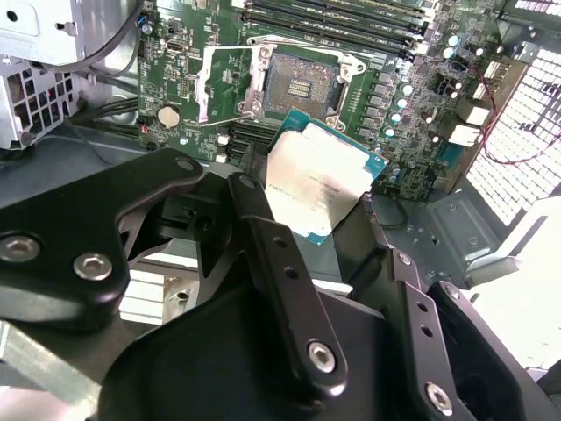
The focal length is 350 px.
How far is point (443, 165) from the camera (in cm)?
34.4
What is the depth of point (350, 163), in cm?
14.5
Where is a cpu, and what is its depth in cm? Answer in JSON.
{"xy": [320, 171], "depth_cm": 14.2}
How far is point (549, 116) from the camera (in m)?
0.23
